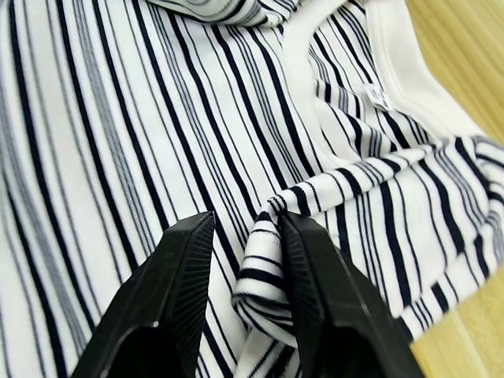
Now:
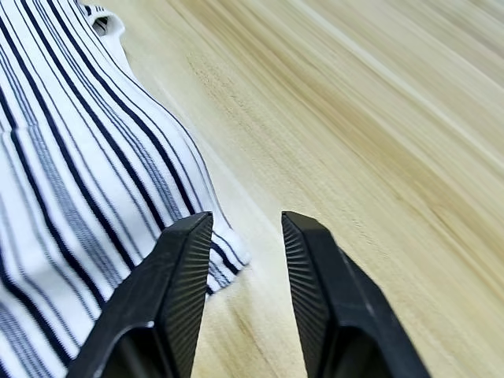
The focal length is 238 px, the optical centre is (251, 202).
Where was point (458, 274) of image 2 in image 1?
out of view
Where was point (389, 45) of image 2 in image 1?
out of view
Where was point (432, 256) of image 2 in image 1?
out of view
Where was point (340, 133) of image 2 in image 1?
out of view
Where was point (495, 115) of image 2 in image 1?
out of view
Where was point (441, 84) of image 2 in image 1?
out of view
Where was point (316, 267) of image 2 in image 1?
on the gripper
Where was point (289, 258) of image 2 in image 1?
on the gripper
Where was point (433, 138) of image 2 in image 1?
out of view
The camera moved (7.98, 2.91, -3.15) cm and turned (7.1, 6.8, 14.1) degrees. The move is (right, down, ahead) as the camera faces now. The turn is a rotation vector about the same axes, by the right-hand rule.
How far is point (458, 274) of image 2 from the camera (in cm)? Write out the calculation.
Match in image 1: out of view, so can't triangulate
Estimated depth ~ 15.3 cm
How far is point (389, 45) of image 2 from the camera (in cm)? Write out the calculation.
Match in image 1: out of view, so can't triangulate
Estimated depth ~ 28.1 cm
